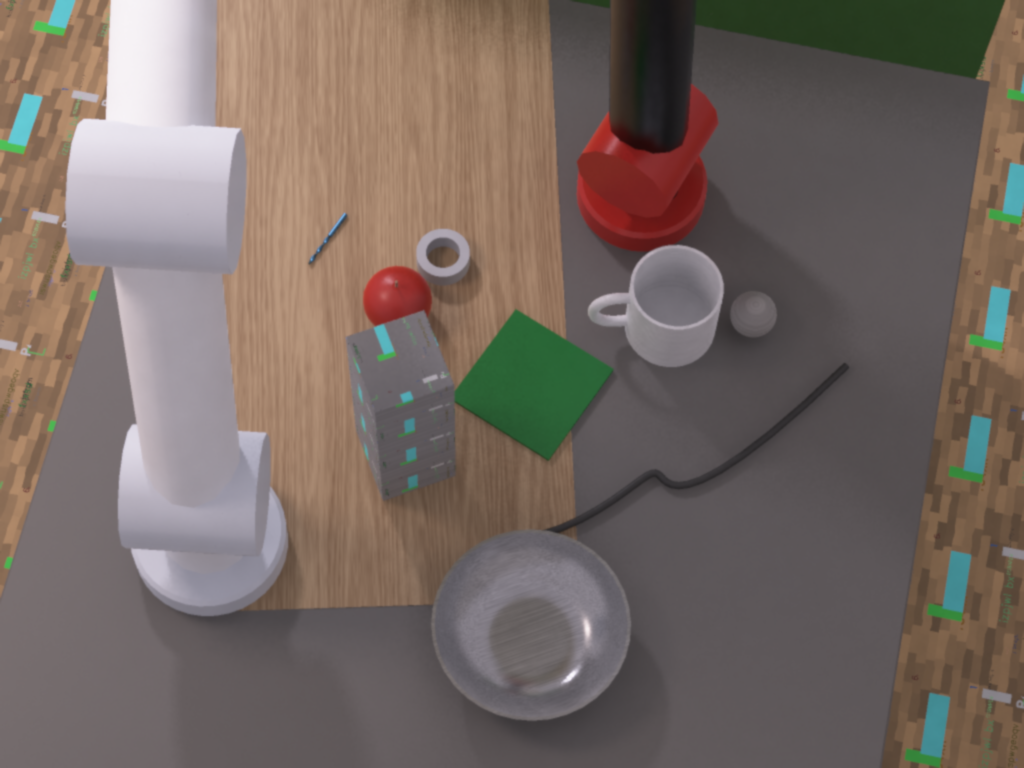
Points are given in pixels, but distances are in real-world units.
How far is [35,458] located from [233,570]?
3.493 ft

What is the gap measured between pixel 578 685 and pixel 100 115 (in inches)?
59.06

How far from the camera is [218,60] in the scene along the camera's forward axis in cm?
236.1

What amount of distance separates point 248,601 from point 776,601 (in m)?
0.47

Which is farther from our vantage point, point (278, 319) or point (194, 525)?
point (278, 319)

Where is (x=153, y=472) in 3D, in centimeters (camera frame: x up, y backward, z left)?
(-7.2, -196.9, 29.1)

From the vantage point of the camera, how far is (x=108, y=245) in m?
1.71

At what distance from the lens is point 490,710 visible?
6.771 feet

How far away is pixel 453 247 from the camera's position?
2280 millimetres

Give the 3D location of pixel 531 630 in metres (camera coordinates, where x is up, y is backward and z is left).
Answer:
(-0.217, -2.132, -0.017)

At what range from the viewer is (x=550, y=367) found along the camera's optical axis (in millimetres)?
2232

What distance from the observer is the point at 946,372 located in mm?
3183

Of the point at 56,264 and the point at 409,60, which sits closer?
the point at 409,60

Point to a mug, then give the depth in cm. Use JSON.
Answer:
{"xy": [668, 306], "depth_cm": 226.0}

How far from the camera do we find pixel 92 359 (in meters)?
2.23

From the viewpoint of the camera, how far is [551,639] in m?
2.13

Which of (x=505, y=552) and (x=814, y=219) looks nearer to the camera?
(x=505, y=552)

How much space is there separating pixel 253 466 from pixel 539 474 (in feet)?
1.02
